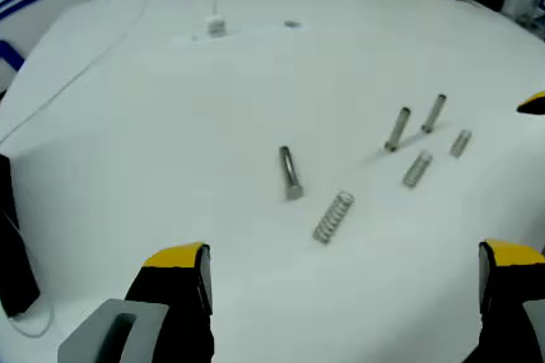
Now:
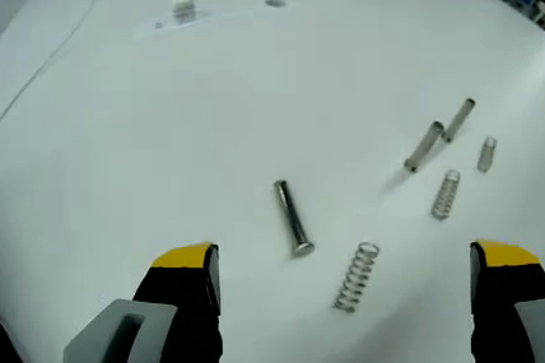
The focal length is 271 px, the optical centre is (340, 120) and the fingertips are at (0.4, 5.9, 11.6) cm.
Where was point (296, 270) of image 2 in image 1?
[287, 209]
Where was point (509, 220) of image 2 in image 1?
[477, 196]
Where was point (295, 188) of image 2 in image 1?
[294, 152]
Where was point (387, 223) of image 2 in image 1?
[364, 184]
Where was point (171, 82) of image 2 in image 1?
[205, 80]
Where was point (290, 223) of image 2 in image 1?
[287, 173]
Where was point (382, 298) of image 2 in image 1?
[353, 237]
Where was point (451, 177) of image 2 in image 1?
[423, 157]
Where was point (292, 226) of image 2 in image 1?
[288, 174]
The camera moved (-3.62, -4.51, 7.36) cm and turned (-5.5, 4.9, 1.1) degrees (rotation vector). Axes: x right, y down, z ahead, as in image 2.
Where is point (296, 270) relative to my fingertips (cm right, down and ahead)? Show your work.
Match in image 1: (287, 209)
Lens distortion: too large to triangulate
Depth by eye ≈ 16.5 cm
Right of the camera ≈ -3.1 cm
Down from the camera ≈ 10.4 cm
Offset = (right, down, depth) - fingertips = (-3.1, 10.4, 16.5) - (0.4, 5.9, 11.6) = (-3.5, 4.5, 4.9) cm
If I closed now, would that point be between the fingertips? no
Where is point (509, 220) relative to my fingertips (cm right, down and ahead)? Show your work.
Match in image 1: (477, 196)
Lens distortion: too large to triangulate
Depth by eye ≈ 23.2 cm
Right of the camera ≈ 18.0 cm
Down from the camera ≈ 10.6 cm
Offset = (right, down, depth) - fingertips = (18.0, 10.6, 23.2) - (0.4, 5.9, 11.6) = (17.6, 4.7, 11.6) cm
If I closed now, would that point be between the fingertips? no
